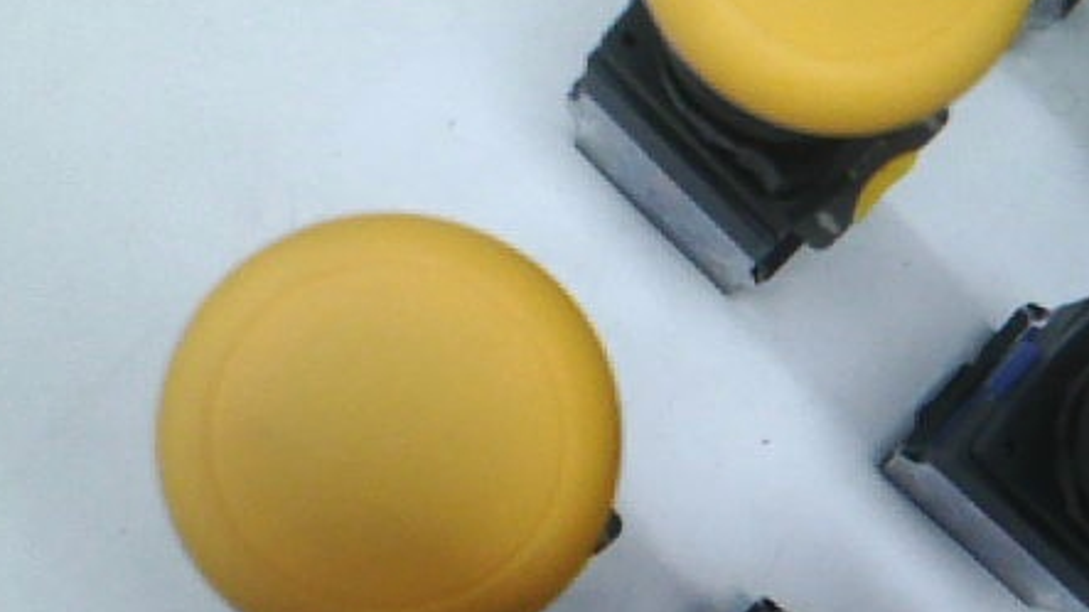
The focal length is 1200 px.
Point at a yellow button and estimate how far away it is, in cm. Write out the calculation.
Pixel: (389, 409)
Opposite edges: (158, 438), (618, 438)
Size in pixels = 618 − 158 = 460 px
Physical size ≈ 3.7 cm
Depth = focal length × physical size ÷ size in pixels = 1200 × 3.7 ÷ 460 = 9.7 cm
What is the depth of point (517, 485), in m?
0.101
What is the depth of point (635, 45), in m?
0.142
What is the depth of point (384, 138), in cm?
17.6
